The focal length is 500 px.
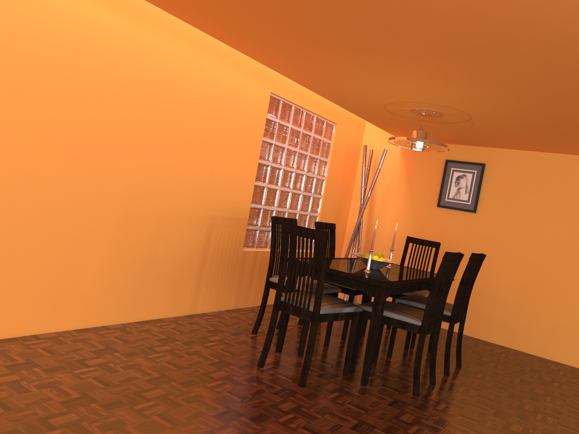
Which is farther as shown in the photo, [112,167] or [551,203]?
[551,203]

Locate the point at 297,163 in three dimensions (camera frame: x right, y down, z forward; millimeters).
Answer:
(71, -464, 4358)

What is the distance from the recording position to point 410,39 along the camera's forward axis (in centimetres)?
221

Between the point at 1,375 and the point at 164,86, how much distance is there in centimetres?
178

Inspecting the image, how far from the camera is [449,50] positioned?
2249 millimetres

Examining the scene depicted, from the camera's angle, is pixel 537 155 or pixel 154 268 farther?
pixel 537 155

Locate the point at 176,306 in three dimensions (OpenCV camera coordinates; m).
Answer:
(-0.77, 0.61, 3.41)

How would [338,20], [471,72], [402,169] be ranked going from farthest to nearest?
[402,169] > [471,72] > [338,20]

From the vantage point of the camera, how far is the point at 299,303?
2638 millimetres

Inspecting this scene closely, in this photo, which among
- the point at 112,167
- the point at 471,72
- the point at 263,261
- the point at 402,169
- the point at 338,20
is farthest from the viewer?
the point at 402,169

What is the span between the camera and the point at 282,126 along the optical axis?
13.5 feet

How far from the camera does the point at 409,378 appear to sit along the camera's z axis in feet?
9.86

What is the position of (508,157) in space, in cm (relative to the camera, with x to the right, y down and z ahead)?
(194, -53, 446)

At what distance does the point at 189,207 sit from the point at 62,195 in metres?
0.91

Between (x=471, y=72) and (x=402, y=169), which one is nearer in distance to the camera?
(x=471, y=72)

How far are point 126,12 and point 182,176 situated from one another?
102 centimetres

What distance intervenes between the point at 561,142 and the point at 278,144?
7.06 feet

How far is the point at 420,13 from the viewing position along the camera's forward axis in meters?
1.92

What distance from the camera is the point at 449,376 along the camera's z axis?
3198 millimetres

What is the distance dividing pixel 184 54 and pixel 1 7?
1090mm

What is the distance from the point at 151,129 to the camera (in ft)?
9.83

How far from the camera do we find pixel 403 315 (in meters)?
2.79

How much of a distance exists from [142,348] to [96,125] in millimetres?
1222
